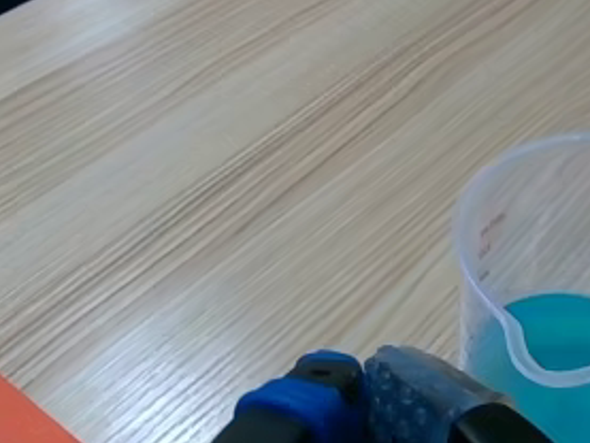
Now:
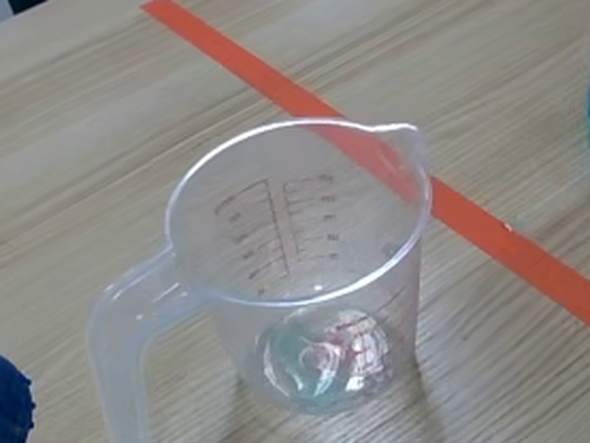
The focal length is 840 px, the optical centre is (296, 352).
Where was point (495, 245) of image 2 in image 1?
out of view
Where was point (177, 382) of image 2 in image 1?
out of view
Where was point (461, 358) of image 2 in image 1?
out of view
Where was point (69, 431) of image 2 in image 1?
out of view
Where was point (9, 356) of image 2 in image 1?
out of view
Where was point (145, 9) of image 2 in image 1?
out of view
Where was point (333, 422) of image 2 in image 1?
out of view
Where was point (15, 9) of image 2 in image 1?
out of view
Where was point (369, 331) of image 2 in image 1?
out of view
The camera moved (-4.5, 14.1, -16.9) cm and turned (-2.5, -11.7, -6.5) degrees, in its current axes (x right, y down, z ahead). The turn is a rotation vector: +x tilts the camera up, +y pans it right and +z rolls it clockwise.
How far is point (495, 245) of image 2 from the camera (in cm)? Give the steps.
Same point in image 1: out of view, so can't triangulate
Estimated depth ≈ 38.4 cm
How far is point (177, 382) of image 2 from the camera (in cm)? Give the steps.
Same point in image 1: out of view, so can't triangulate
Estimated depth ≈ 35.9 cm
